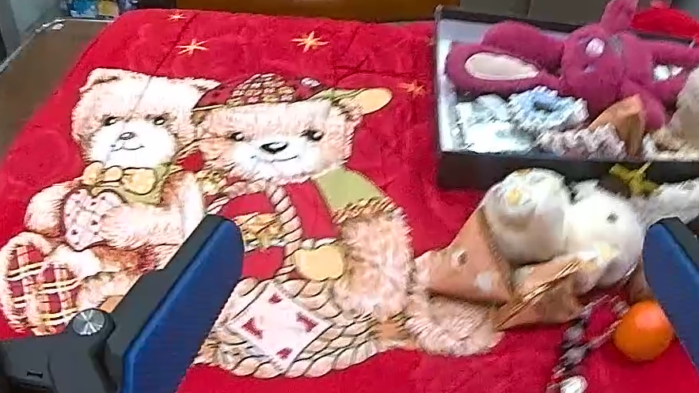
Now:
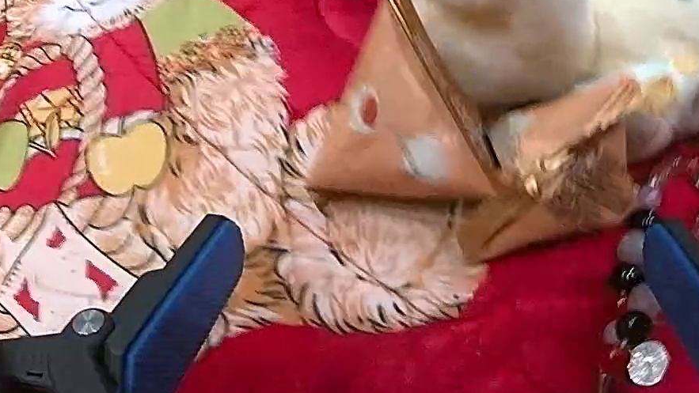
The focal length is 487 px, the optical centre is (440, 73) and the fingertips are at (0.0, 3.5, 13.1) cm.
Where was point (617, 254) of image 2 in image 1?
[563, 336]
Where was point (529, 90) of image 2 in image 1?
[533, 257]
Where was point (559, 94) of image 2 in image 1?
[546, 260]
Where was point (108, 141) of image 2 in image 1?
[305, 251]
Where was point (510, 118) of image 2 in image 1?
[522, 268]
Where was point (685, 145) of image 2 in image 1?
[607, 289]
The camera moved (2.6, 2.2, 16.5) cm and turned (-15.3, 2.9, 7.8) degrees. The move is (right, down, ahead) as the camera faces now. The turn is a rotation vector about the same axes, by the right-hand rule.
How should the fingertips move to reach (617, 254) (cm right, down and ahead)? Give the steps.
Same point in image 1: (563, 336)
Lens distortion: too large to triangulate
Depth by eye ≈ 12.8 cm
Right of the camera ≈ 5.1 cm
Down from the camera ≈ 5.3 cm
Offset = (right, down, depth) − fingertips = (5.1, 5.3, 12.8) − (0.0, 3.5, 13.1) = (5.1, 1.8, -0.3) cm
Between the fingers? no
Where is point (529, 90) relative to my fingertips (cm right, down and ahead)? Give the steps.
Same point in image 1: (533, 257)
Lens distortion: too large to triangulate
Depth by eye ≈ 13.7 cm
Right of the camera = (x − centre x) × depth ÷ focal length = (529 − 440) × 13.7 ÷ 487 = 2.5 cm
Down from the camera = (y − centre y) × depth ÷ focal length = (90 − 73) × 13.7 ÷ 487 = 0.5 cm
Offset = (right, down, depth) − fingertips = (2.5, 0.5, 13.7) − (0.0, 3.5, 13.1) = (2.5, -3.0, 0.6) cm
Between the fingers? no
